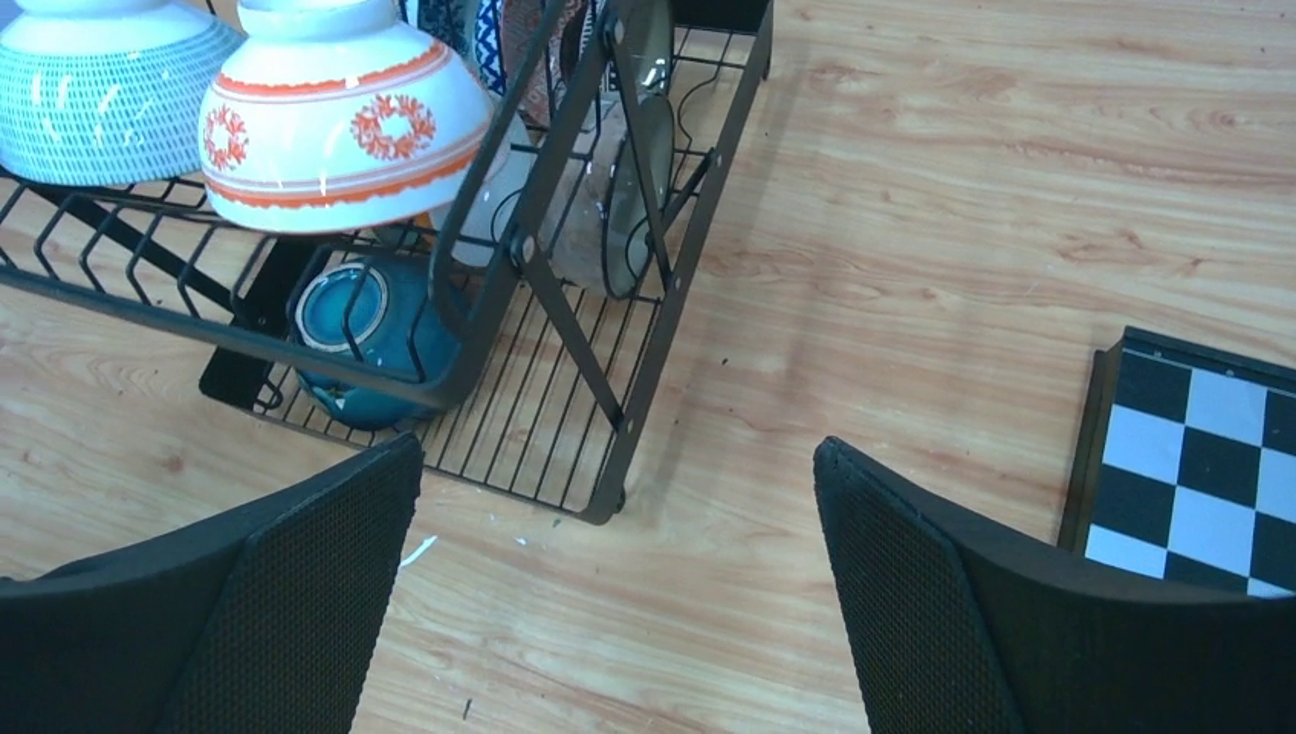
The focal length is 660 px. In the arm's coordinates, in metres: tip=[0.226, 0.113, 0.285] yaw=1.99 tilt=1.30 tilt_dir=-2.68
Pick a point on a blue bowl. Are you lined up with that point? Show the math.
Blue bowl: pixel (393, 302)
Where the gripper would land, going straight down: (702, 583)
Offset right in the image ≈ -0.175 m
Offset up in the image ≈ 0.155 m
Image right, in the arm's axes = (cos(yaw), sin(yaw)) = (cos(1.99), sin(1.99)) = (-0.407, 0.913)
Image up, in the arm's axes = (-sin(yaw), cos(yaw)) = (-0.913, -0.407)
Move = offset right × image right + offset up × image up = -0.175 × (-0.407, 0.913) + 0.155 × (-0.913, -0.407) = (-0.070, -0.223) m
Target = tip + move = (0.226, 0.113) + (-0.070, -0.223) = (0.156, -0.110) m
Length of the move = √((-0.070)² + (-0.223)²) = 0.234 m
Lined up (within 0.02 m)? 0.234 ≥ 0.02, so no
